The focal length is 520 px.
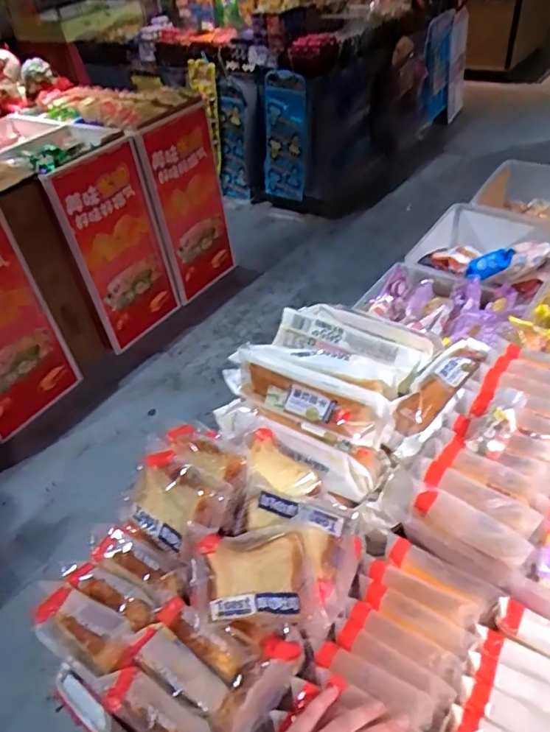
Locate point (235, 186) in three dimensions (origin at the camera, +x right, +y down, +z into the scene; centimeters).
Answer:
(-20.5, -93.4, 272.4)

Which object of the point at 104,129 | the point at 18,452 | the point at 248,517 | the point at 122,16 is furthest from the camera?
the point at 122,16

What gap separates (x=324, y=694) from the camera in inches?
19.45

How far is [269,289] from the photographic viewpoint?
221.0 centimetres

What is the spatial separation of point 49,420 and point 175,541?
1.430m

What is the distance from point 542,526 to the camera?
0.527 meters

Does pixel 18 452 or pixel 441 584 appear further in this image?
pixel 18 452

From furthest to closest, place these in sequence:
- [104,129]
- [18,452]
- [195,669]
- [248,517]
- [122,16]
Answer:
[122,16]
[18,452]
[104,129]
[248,517]
[195,669]

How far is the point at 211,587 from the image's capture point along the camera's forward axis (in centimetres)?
55.1

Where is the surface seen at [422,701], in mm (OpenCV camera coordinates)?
(138, 314, 490)

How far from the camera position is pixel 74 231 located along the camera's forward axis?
1596 mm

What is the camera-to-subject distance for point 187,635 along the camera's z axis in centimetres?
55.9

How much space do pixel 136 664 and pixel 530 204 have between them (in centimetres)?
135.6

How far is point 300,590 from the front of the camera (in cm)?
51.6

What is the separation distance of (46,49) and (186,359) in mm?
1593

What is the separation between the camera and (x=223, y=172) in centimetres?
264.9

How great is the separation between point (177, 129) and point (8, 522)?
1401mm

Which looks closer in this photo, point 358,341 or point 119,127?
point 358,341

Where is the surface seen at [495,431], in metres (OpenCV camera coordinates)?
(0.247, 0.074, 0.587)

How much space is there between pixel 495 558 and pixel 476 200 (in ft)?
3.100

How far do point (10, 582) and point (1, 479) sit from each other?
1.043 ft

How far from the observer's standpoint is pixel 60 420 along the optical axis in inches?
74.19

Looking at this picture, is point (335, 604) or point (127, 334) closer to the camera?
point (335, 604)
